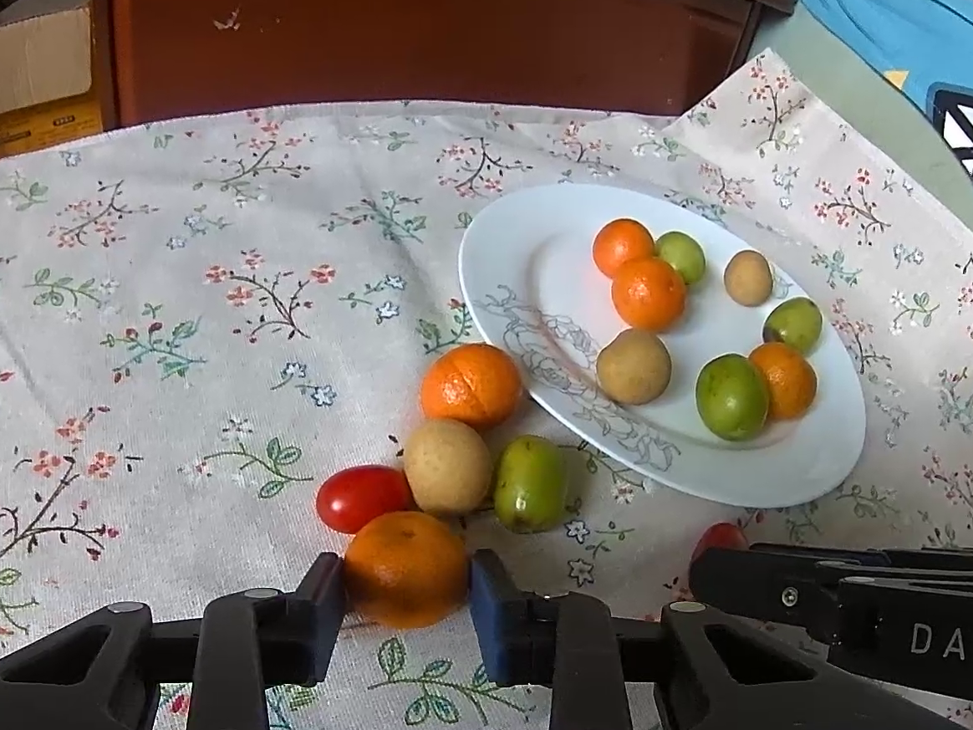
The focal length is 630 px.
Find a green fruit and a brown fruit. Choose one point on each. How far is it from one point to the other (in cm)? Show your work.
Green fruit: at (530, 482), depth ≈ 18.5 cm
Brown fruit: at (449, 467), depth ≈ 18.2 cm
Gap in the image plane ≈ 2.5 cm
Depth gap = 18.5 - 18.2 = 0.3 cm
Total distance = sqrt(gap in the image plane^2 + depth gap^2) = sqrt(2.5^2 + 0.3^2) = 2.5 cm
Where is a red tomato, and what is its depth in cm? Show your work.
Location: (363, 498)
Edges: (318, 515), (405, 478)
Apparent size = sqrt((405 - 318)^2 + (515 - 478)^2) = 95 px
Real size ≈ 2.8 cm
Depth = focal length * real size / apparent size = 630 * 2.8 / 95 = 18.6 cm
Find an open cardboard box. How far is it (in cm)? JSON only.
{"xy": [18, 73], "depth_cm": 34.3}
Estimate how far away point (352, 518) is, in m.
0.176
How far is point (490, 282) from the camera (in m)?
0.253
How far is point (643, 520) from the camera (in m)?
0.203
